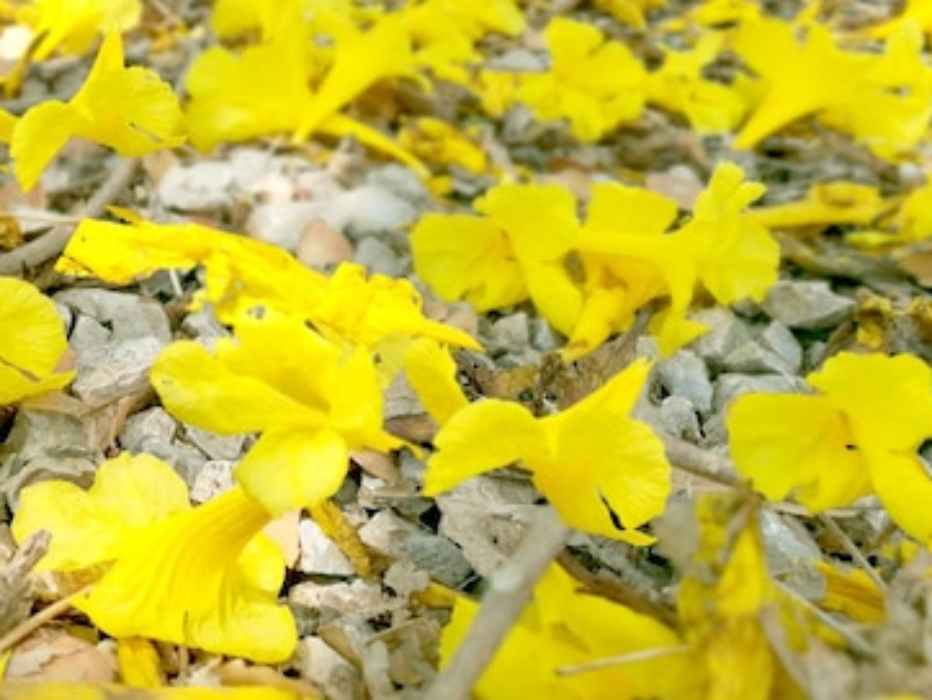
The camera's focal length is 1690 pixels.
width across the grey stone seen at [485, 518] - 19 millimeters.
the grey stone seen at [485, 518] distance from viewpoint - 352 millimeters.
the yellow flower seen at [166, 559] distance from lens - 311 millimeters.
